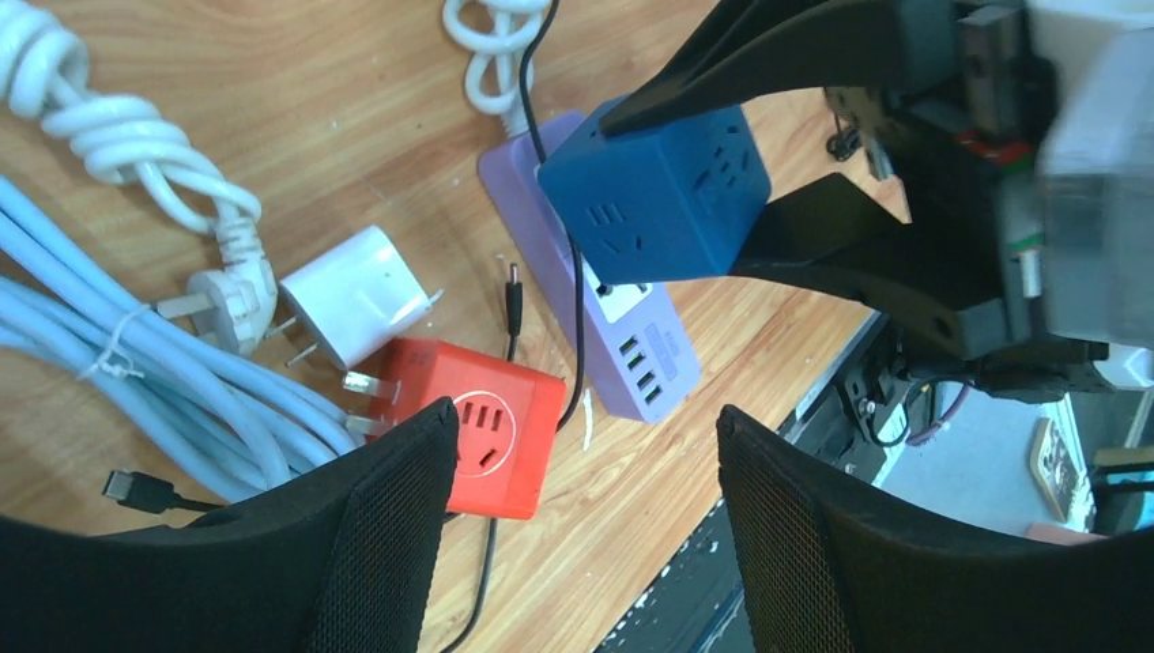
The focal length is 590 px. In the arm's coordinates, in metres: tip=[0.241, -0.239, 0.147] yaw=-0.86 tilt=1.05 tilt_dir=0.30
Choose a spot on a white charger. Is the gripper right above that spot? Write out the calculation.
White charger: at (358, 299)
Where the gripper would land: (409, 383)
Gap right in the image ~ -0.030 m
Gap up in the image ~ 0.032 m
Image right, in the arm's axes = (cos(yaw), sin(yaw)) = (cos(-0.86), sin(-0.86)) = (0.652, -0.758)
Image up, in the arm's axes = (-sin(yaw), cos(yaw)) = (0.758, 0.652)
Move = gap right * image right + gap up * image up = -0.030 * (0.652, -0.758) + 0.032 * (0.758, 0.652) = (0.005, 0.044) m
Goal = tip + move = (0.241, -0.239) + (0.005, 0.044) = (0.246, -0.195) m
Length of the move = sqrt(0.005**2 + 0.044**2) = 0.044 m
Lined up (within 0.02 m)? 0.044 >= 0.02, so no
